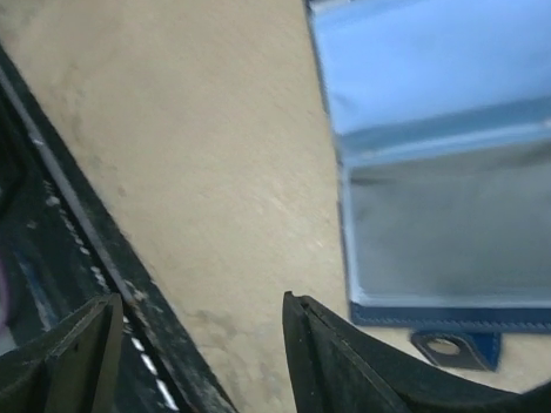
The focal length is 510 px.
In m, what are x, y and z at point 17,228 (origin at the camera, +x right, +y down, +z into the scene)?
(-0.208, 0.018, 0.387)

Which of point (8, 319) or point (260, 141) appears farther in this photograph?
point (8, 319)

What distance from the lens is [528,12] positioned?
18.8cm

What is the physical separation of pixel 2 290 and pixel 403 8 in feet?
1.160

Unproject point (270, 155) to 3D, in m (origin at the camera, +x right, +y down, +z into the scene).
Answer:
(-0.003, -0.027, 0.271)

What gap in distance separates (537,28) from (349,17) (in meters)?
0.071

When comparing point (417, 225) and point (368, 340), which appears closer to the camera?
point (368, 340)

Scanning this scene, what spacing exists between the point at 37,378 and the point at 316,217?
0.190 m

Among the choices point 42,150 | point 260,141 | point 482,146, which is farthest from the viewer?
point 42,150

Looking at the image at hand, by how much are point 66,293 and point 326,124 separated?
228mm

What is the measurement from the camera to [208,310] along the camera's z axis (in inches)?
11.45

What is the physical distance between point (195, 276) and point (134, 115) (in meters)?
0.115

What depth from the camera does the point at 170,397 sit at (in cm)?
30.2

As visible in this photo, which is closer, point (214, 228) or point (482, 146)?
point (482, 146)

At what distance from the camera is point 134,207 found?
1.066 feet

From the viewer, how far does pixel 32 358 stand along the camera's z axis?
8.5 cm

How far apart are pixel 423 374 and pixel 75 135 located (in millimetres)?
333

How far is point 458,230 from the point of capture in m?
0.213

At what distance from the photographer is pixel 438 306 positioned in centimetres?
21.8

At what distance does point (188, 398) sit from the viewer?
296 mm

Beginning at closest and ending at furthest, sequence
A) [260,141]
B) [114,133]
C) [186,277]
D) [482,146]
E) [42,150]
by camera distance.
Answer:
[482,146]
[260,141]
[186,277]
[114,133]
[42,150]

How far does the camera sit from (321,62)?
0.762 ft

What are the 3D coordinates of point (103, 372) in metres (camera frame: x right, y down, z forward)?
(-0.044, 0.042, 0.126)
